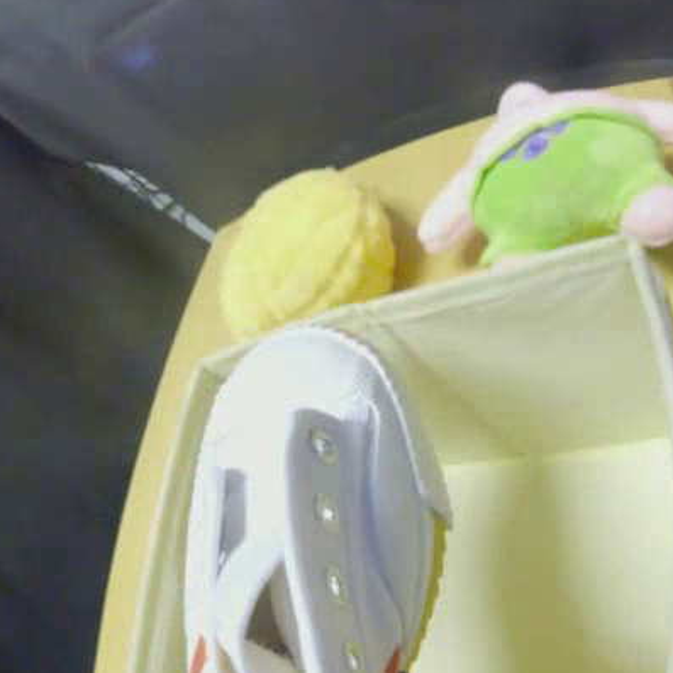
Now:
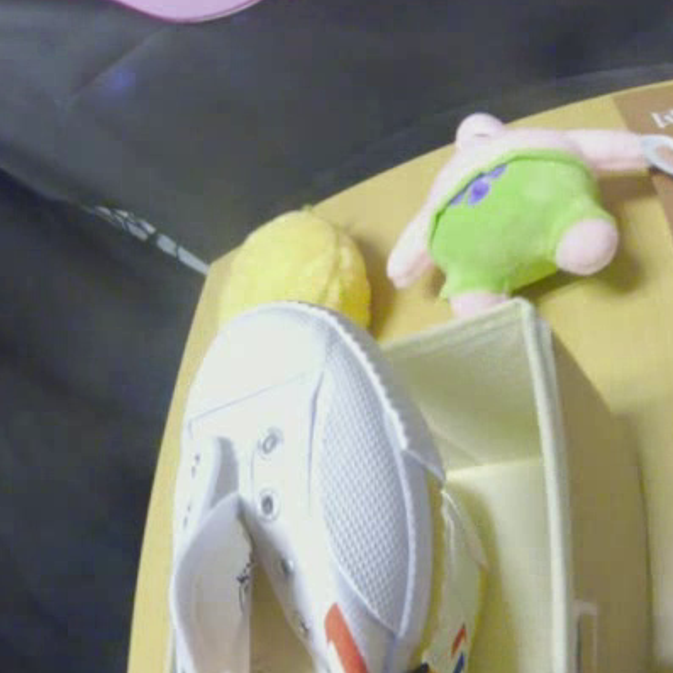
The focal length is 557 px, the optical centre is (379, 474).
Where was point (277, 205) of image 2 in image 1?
[295, 169]
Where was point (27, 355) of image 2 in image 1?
[15, 313]
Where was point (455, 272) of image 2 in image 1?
[500, 234]
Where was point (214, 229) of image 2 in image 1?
[224, 194]
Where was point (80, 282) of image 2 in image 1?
[79, 240]
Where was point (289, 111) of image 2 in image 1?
[318, 72]
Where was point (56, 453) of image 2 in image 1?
[36, 420]
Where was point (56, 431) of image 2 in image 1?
[38, 397]
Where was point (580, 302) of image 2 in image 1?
hidden
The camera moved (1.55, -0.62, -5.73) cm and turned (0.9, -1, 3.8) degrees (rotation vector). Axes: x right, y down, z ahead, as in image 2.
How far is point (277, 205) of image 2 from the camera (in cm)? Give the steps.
Match in image 1: (295, 169)
Lens distortion: too large to triangulate
Depth by eye ≈ 76.1 cm
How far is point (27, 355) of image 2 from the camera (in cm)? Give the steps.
Match in image 1: (15, 313)
Lens distortion: too large to triangulate
Depth by eye ≈ 63.6 cm
